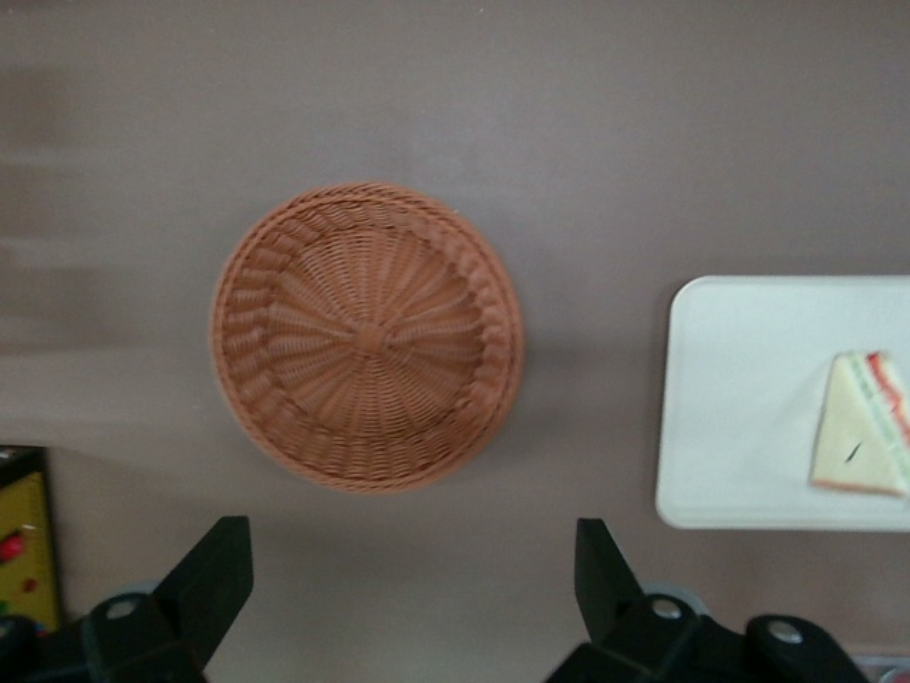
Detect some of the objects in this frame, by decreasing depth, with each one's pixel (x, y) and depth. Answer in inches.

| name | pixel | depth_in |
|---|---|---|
| yellow and black box | [29, 569] | 22.7 |
| white tray | [750, 359] | 21.9 |
| round wicker basket | [367, 337] | 21.7 |

